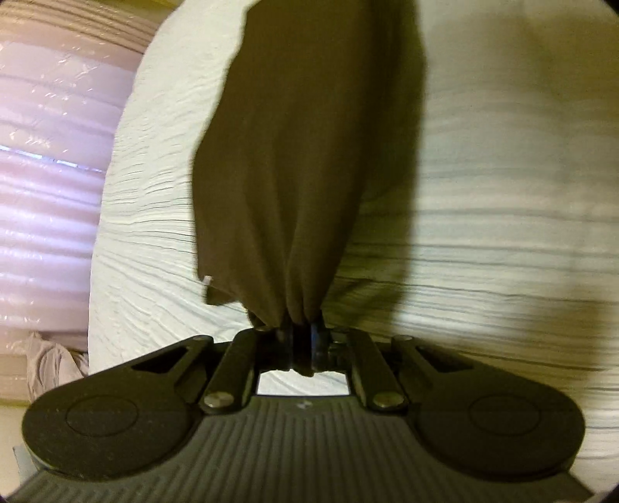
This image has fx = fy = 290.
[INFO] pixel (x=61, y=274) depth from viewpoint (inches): 43
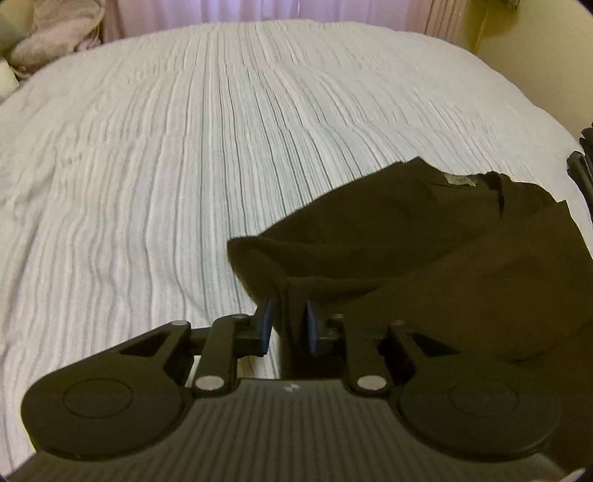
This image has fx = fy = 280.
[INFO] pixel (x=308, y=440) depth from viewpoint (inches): 2
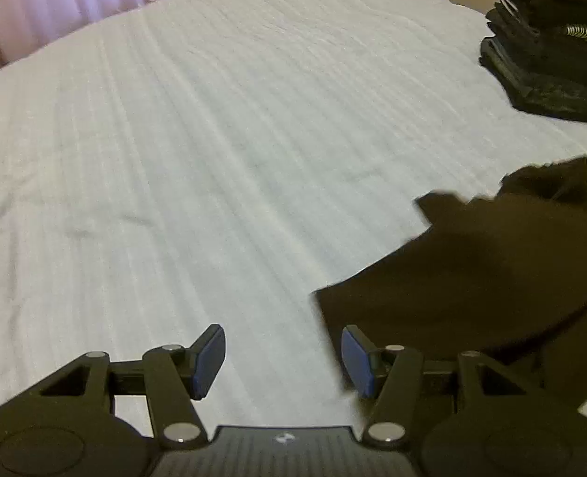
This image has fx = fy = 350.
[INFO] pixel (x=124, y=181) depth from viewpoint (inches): 17
